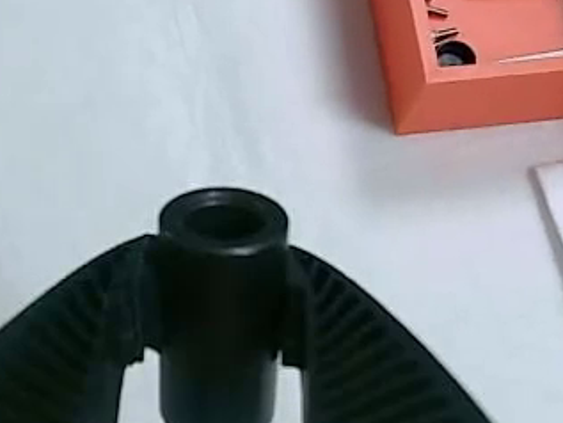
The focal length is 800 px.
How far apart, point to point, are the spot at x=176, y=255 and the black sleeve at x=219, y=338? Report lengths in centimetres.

approx. 1.5 cm

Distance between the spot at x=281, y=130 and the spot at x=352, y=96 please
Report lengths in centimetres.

approx. 3.1 cm

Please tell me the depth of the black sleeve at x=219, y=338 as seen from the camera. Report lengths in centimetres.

approx. 12.5 cm

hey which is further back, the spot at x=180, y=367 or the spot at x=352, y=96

the spot at x=352, y=96

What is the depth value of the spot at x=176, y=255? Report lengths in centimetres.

approx. 11.9 cm

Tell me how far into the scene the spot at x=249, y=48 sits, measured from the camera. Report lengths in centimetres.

approx. 31.2 cm

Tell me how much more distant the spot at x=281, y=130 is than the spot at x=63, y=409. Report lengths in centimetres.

approx. 21.0 cm

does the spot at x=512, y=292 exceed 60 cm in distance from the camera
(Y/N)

N

